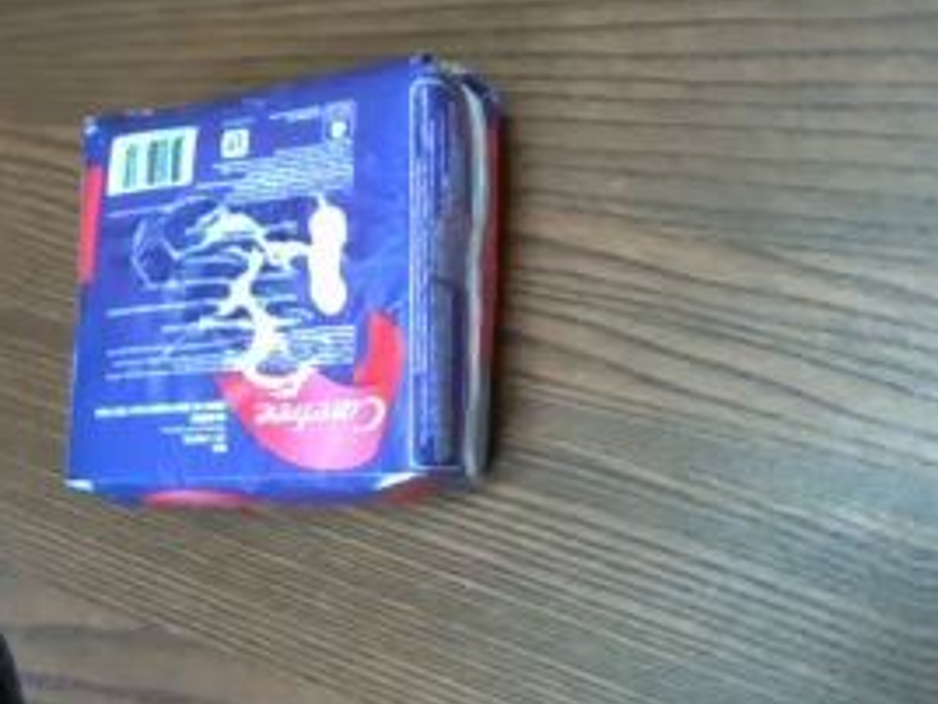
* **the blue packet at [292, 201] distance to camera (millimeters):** 320
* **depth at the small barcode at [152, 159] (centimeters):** 34.4
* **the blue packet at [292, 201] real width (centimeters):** 12.7
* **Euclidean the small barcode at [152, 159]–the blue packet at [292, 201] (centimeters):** 5.6
